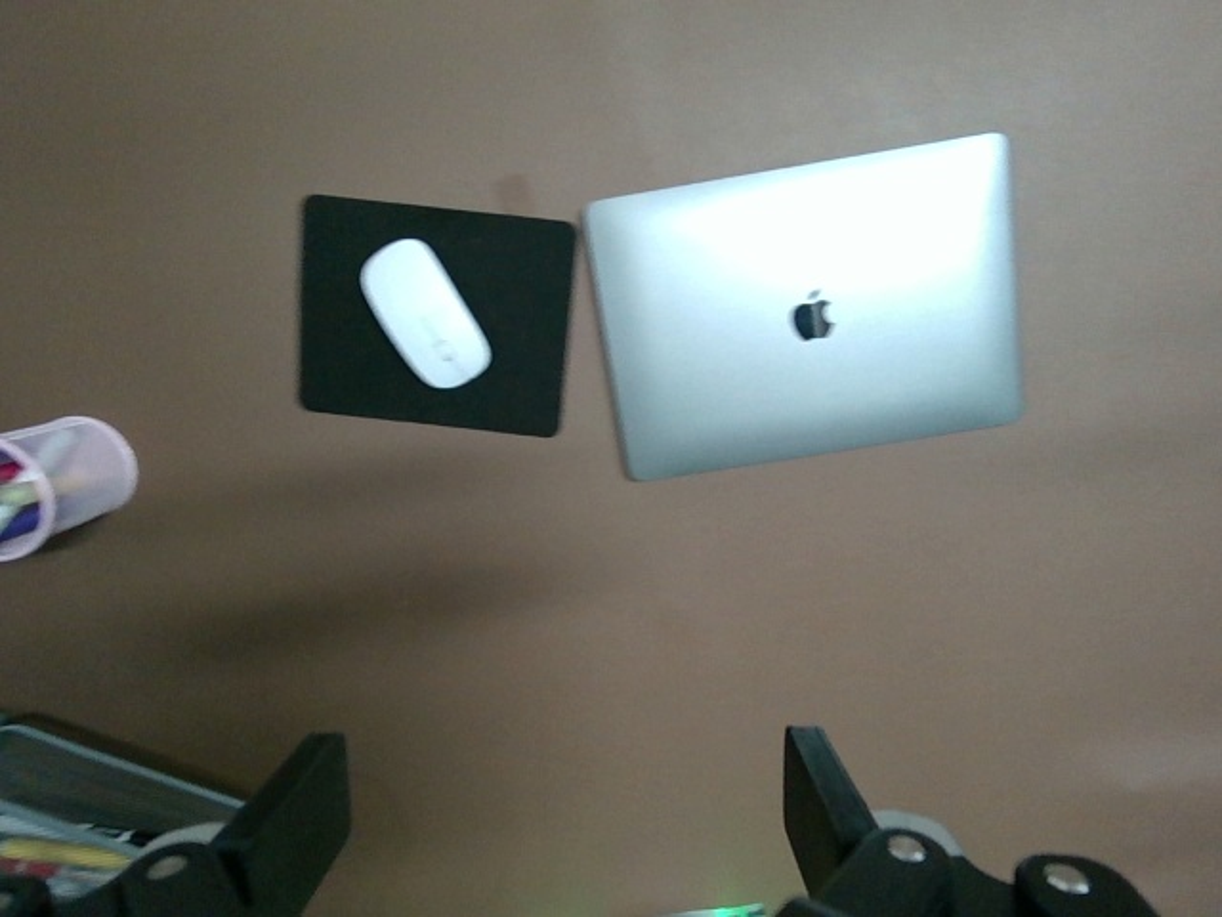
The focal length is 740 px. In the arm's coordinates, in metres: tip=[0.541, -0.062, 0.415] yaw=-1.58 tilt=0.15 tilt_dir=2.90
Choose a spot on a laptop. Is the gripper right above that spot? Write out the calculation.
Laptop: at (804, 310)
Going straight down, the gripper lands at: (621, 421)
Error right in the image ~ 0.137 m
Error up in the image ~ 0.081 m
Image right, in the arm's axes = (cos(yaw), sin(yaw)) = (cos(-1.58), sin(-1.58)) = (-0.009, -1.000)
Image up, in the arm's axes = (-sin(yaw), cos(yaw)) = (1.000, -0.009)
Move = error right * image right + error up * image up = 0.137 * (-0.009, -1.000) + 0.081 * (1.000, -0.009) = (0.080, -0.138) m
New position = tip + move = (0.541, -0.062) + (0.080, -0.138) = (0.621, -0.200) m
Distance to move = sqrt(0.080**2 + (-0.138)**2) = 0.160 m
Lined up (within 0.02 m)? 0.160 >= 0.02, so no
